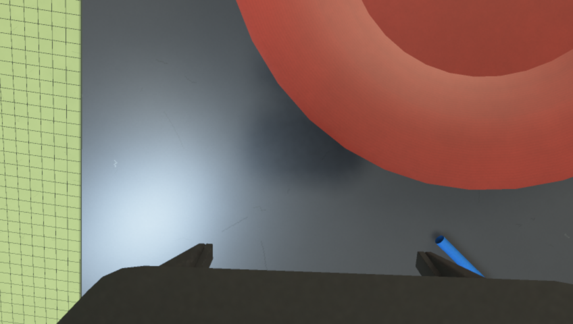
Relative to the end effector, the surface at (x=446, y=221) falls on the right.
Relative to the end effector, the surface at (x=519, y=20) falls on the right.
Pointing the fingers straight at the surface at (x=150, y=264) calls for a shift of 3.2 inches left and 1.5 inches down.
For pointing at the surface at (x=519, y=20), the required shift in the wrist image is up.
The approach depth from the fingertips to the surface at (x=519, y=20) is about 2.1 inches.
